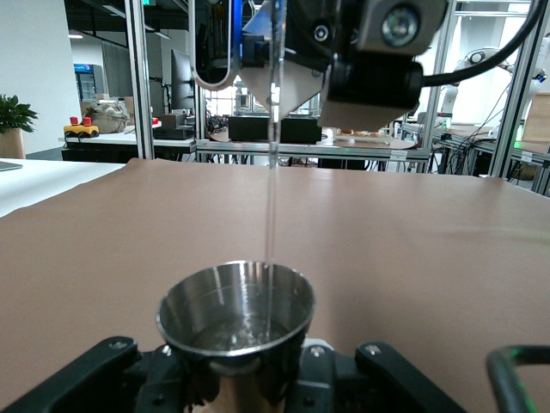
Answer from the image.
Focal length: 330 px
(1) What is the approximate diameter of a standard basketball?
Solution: A standard basketball is approximately 24 centimetres in diameter.
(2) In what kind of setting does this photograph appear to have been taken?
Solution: A robotics laboratory or workshop
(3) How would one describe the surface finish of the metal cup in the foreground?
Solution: Smooth, shiny and reflective
(4) Figure out whether the spot at column 479, row 385 or the silvery metal jigger @ column 236, row 323 is nearer the camera.
Solution: The silvery metal jigger @ column 236, row 323.
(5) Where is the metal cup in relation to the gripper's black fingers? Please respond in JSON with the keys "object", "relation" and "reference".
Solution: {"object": "metal cup", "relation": "between", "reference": "black gripper fingers"}
